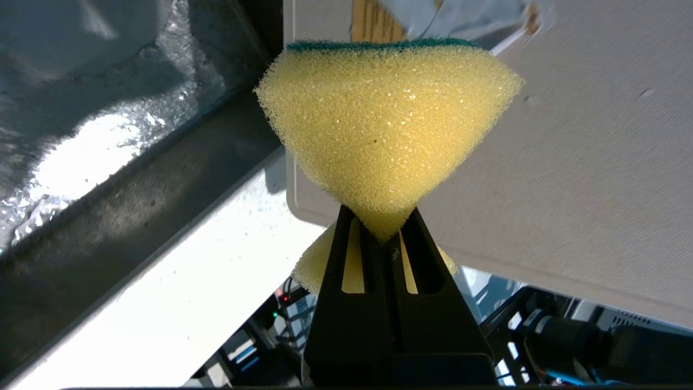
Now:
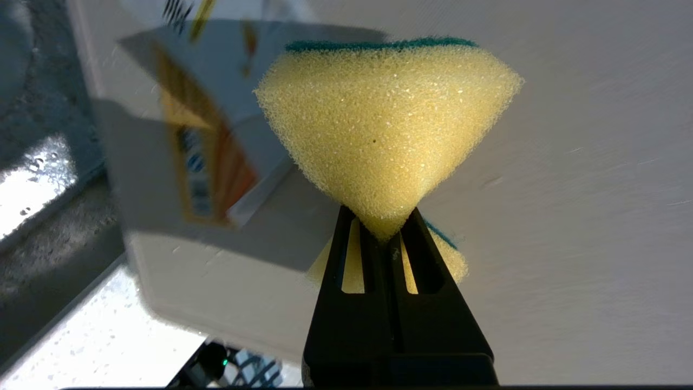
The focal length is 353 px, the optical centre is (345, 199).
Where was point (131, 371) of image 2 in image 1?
[252, 268]
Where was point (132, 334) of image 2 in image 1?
[256, 235]
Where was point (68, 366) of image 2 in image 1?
[211, 251]
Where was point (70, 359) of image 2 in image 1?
[213, 245]
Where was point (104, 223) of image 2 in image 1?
[236, 140]
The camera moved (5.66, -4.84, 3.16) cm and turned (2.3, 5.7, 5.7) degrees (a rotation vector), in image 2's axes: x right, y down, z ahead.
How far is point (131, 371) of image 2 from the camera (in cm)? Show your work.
Same point in image 1: (252, 268)
Lens distortion: small
Without the rotation = (252, 268) rotated by (-2.3, -5.7, -5.7) degrees = (221, 296)
Shift in x = 221 - 131 = 90 px
Pixels from centre = 221 - 345 = -124 px
Depth = (focal length * move right - pixels from centre * move ahead) / shift = (353 * 5.66 - (-124) * 3.16) / 90 = (1997.98 - (-391.84)) / 90 = 2389.82 / 90 = 26.6 cm
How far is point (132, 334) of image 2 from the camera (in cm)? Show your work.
Same point in image 1: (256, 235)
Lens distortion: small
Without the rotation = (256, 235) rotated by (-2.3, -5.7, -5.7) degrees = (222, 261)
Shift in x = 222 - 132 = 90 px
Pixels from centre = 222 - 345 = -123 px
Depth = (focal length * move right - pixels from centre * move ahead) / shift = (353 * 5.66 - (-123) * 3.16) / 90 = (1997.98 - (-388.68)) / 90 = 2386.66 / 90 = 26.5 cm
